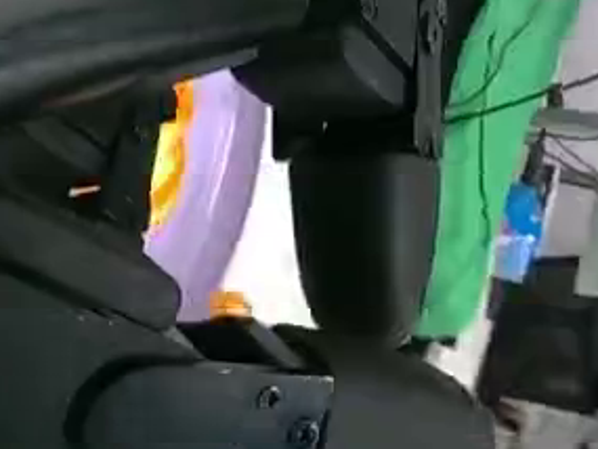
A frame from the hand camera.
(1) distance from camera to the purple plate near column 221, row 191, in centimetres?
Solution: 44.1 cm
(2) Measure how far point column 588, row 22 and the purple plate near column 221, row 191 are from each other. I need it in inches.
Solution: 64.2 in
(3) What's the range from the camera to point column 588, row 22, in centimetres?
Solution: 185.1 cm
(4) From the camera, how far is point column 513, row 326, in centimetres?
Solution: 198.3 cm
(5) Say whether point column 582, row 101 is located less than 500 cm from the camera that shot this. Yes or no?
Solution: yes
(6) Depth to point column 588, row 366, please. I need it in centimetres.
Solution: 199.7 cm
